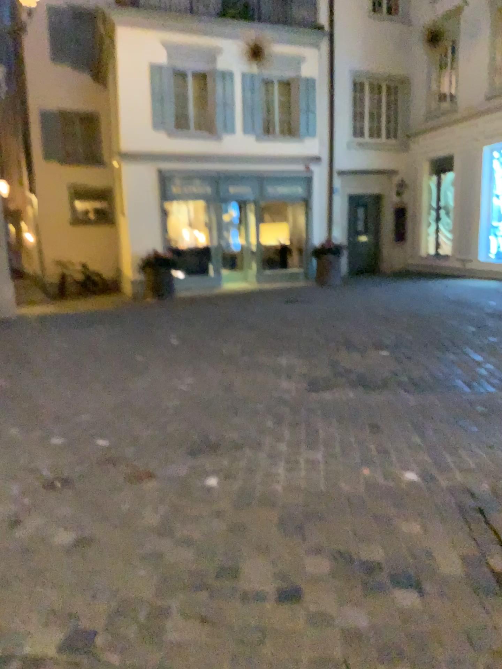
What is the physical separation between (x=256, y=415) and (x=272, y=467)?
2.98 feet

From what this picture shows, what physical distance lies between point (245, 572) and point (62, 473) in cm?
134

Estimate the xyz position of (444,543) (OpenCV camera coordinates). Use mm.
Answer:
(788, 877, 2271)

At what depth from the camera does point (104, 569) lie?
2.17m

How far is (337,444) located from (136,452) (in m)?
1.19

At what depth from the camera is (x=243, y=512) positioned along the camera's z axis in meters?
2.55

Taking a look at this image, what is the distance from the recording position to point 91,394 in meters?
4.55

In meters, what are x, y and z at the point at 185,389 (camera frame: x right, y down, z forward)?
(-0.53, 0.52, 4.64)

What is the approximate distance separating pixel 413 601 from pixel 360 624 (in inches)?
8.9

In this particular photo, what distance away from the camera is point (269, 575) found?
2.11 metres

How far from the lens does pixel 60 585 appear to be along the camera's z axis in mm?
2086

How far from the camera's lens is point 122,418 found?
394 cm

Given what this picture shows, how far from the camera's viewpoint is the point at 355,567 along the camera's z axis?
2137mm

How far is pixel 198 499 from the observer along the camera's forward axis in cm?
269

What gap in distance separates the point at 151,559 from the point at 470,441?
2034 mm

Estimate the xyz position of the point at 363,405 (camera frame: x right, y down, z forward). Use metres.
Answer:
(0.83, 0.57, 4.08)

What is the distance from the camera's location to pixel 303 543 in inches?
90.4
